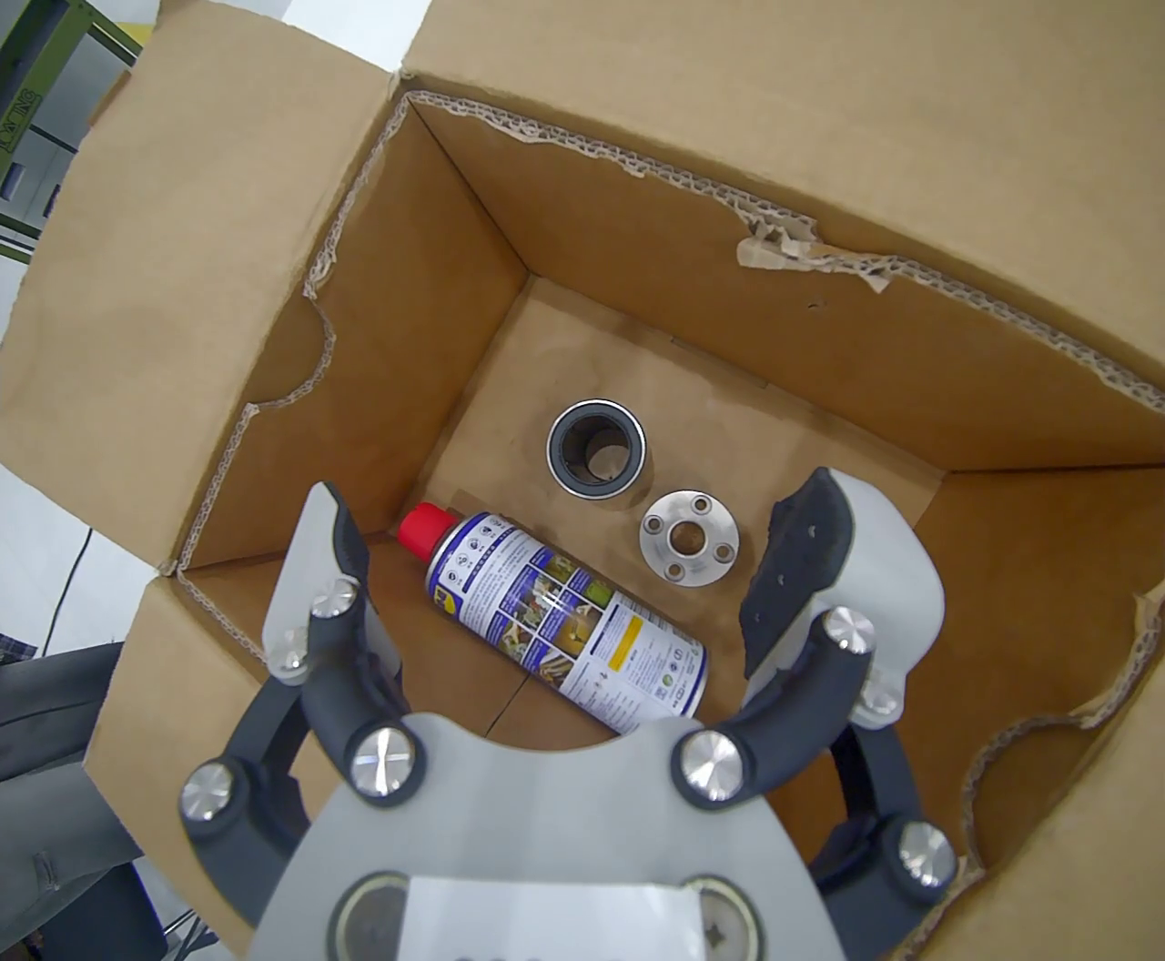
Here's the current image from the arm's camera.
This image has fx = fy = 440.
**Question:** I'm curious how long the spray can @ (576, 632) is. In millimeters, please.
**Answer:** 193 mm

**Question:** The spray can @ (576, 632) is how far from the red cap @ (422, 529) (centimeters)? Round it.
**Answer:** 11 cm

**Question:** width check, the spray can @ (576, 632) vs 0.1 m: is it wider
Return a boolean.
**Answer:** false

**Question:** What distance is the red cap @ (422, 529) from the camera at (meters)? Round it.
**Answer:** 0.26 m

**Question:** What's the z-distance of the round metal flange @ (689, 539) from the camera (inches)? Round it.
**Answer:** 10 in

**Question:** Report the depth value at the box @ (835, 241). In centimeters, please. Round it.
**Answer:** 12 cm

